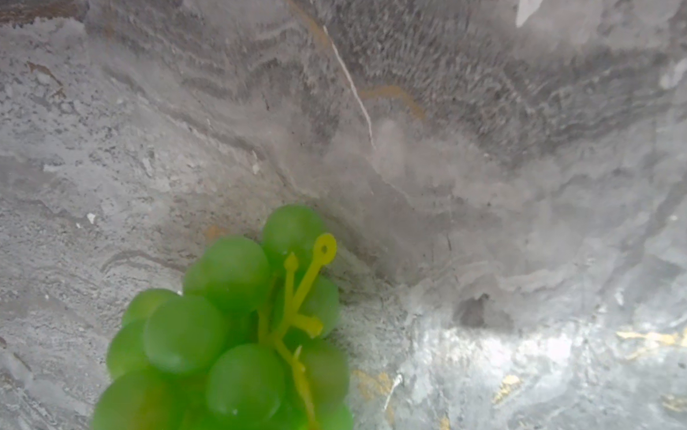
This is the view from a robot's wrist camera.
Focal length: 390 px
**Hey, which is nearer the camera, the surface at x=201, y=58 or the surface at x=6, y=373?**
The surface at x=201, y=58

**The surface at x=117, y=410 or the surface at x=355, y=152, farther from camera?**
The surface at x=355, y=152

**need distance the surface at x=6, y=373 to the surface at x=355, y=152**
About 19.7 centimetres

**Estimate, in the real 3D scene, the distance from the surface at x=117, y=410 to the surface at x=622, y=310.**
About 13.0 centimetres

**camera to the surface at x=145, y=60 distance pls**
About 13.1 centimetres

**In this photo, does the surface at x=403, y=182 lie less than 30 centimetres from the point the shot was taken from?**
Yes

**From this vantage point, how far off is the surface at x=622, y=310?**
About 10.2 centimetres

